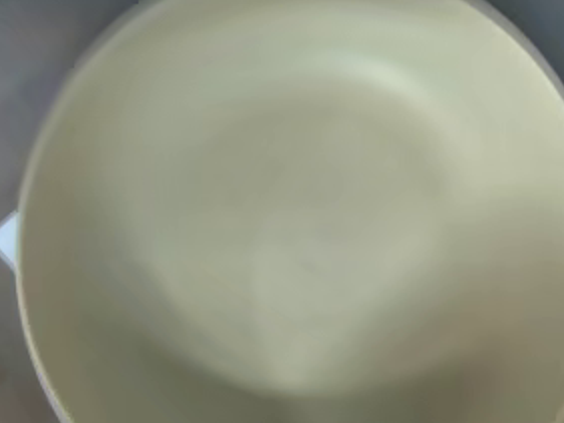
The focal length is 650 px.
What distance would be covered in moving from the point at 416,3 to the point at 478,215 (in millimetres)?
87

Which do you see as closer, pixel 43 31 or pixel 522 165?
pixel 522 165

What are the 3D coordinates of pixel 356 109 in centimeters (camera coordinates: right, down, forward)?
(3.0, -4.1, 26.2)

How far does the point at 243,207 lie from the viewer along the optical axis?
0.872 feet

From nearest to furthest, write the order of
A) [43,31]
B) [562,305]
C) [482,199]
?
[562,305], [482,199], [43,31]

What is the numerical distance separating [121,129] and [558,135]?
6.31 inches

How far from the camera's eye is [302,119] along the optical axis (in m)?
0.26

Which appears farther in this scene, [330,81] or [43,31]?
[43,31]

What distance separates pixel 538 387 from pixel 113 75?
190mm

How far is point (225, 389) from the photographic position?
26.4cm

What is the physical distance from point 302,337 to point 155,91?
114 millimetres

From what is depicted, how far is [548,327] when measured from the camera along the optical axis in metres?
0.24

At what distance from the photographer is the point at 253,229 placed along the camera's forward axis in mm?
267

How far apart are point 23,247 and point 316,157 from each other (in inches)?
4.51

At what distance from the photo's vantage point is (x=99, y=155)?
24.1 centimetres

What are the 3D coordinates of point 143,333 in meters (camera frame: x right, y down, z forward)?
(-0.054, 0.048, 0.257)

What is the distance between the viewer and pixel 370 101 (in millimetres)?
260

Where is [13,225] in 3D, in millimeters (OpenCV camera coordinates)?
(-123, 7, 309)

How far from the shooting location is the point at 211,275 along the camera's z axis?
0.27 metres

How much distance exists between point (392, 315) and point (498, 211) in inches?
2.40

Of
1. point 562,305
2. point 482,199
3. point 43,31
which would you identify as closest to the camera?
point 562,305

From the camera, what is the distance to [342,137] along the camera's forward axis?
0.873ft

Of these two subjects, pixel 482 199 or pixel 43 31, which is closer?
pixel 482 199
